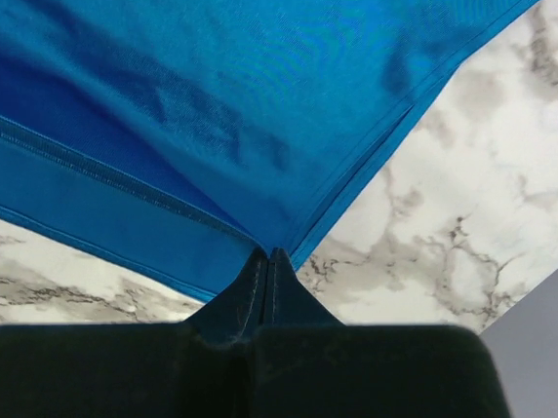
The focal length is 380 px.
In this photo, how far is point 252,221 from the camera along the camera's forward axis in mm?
198

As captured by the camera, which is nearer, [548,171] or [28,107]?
[28,107]

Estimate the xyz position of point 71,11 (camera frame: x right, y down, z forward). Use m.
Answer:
(-0.078, -0.074, 0.143)

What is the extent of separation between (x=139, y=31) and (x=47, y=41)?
0.115 ft

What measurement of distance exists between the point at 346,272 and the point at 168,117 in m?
0.130

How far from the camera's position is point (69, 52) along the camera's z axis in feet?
0.495

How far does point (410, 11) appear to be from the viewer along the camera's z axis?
15.5cm

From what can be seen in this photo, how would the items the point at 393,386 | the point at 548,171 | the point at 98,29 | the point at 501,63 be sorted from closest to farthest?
the point at 393,386 < the point at 98,29 < the point at 501,63 < the point at 548,171

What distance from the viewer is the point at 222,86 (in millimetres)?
164

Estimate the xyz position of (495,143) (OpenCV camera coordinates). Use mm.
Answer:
(111, -34, 193)

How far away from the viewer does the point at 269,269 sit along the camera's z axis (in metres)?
0.118

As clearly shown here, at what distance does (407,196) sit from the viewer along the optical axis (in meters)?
0.203

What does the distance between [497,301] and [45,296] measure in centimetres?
27.5

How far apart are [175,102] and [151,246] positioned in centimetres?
7.6

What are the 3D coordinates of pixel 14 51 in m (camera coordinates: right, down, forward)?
(-0.102, -0.061, 0.148)

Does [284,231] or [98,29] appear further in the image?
[284,231]

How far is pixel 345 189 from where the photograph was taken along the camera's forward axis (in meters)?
0.194

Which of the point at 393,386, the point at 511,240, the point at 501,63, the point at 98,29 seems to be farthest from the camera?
the point at 511,240

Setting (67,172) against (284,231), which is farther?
(284,231)

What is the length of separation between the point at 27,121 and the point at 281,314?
145 mm

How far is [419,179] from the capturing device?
0.199m

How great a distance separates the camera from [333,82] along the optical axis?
0.553ft
